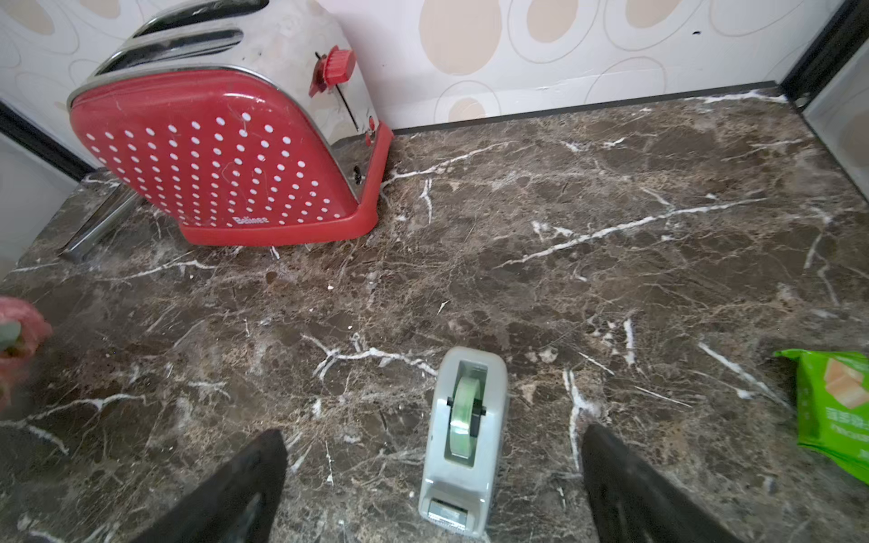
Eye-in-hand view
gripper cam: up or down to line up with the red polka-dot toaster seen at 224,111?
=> up
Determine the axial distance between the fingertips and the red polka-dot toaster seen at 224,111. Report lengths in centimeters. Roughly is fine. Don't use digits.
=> twenty-one centimetres
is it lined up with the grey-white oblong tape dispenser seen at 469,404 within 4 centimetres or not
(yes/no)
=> no
